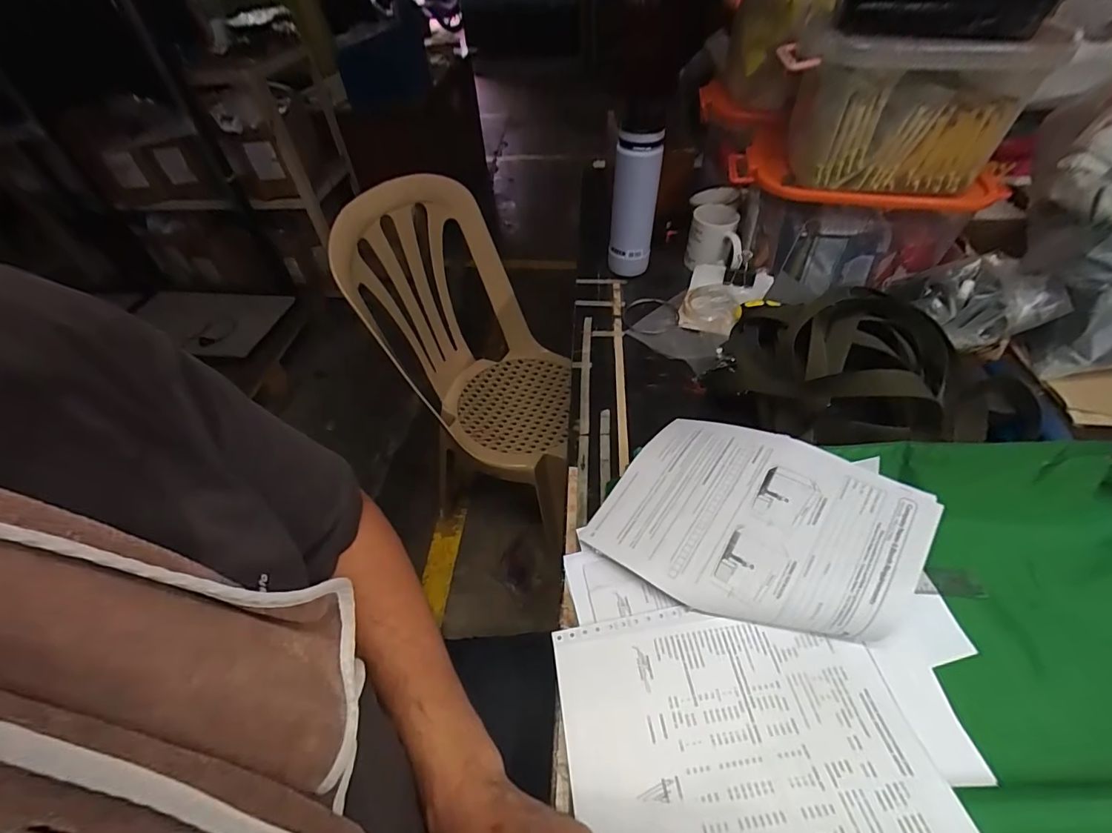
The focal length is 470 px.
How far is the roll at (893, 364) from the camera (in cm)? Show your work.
Edge pixels: (703, 380), (1023, 382)
Real size ~ 36.2 cm
Apparent size = sqrt((1023 - 703)**2 + (382 - 380)**2) = 320 px
Depth = focal length * real size / apparent size = 470 * 36.2 / 320 = 53.2 cm
